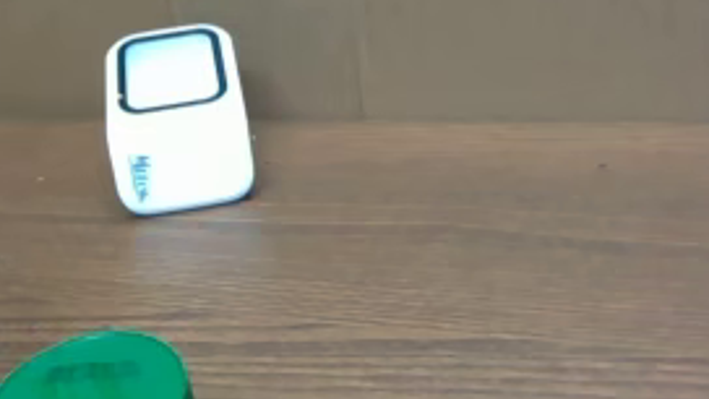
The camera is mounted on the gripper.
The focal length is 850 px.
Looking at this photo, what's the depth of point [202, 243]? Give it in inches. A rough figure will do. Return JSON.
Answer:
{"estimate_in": 20}
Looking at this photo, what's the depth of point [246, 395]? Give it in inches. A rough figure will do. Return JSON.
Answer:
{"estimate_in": 15}
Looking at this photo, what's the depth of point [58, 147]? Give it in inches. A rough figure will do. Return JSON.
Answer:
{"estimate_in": 26}
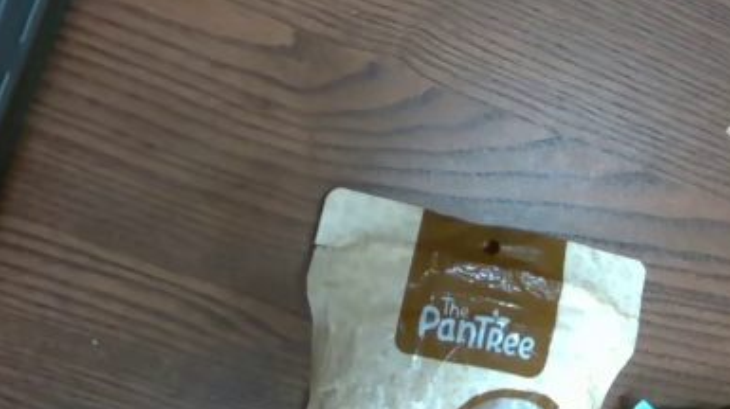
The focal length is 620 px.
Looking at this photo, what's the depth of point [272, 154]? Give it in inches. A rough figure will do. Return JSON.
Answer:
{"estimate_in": 12}
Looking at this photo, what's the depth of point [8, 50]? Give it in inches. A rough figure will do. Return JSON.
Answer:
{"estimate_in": 10}
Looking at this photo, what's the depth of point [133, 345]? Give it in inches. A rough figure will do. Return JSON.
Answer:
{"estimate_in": 12}
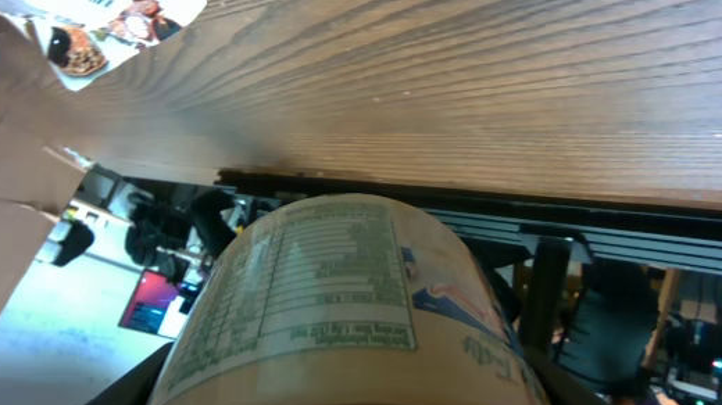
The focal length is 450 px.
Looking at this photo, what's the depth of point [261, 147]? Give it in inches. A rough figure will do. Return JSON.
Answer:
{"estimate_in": 17}
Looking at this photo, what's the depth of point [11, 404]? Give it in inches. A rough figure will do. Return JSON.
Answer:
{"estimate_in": 172}
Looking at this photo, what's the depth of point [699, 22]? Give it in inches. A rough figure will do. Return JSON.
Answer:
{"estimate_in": 6}
